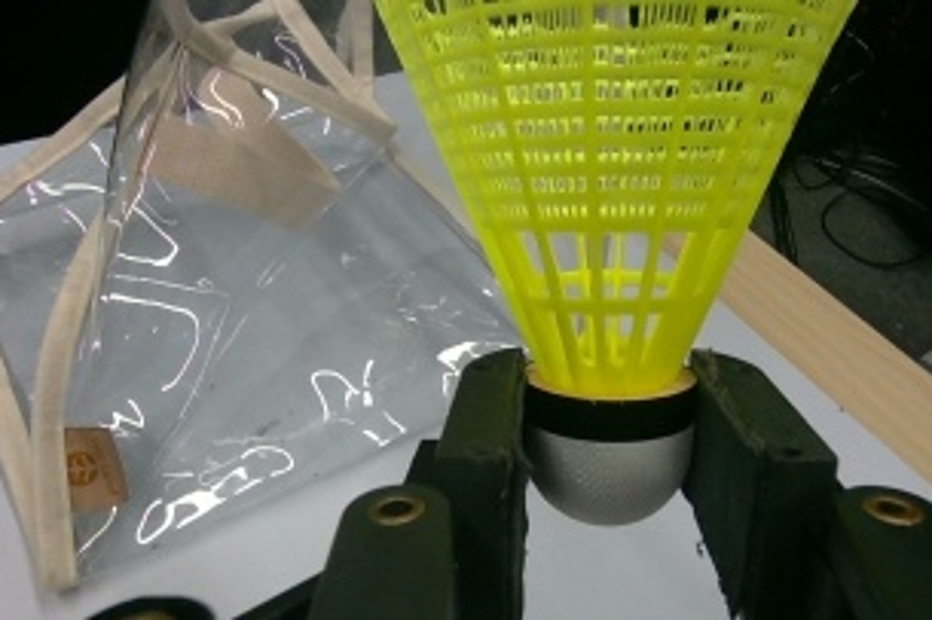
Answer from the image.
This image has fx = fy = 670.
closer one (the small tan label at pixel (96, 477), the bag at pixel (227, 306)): small tan label
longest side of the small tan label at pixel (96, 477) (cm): 3.0
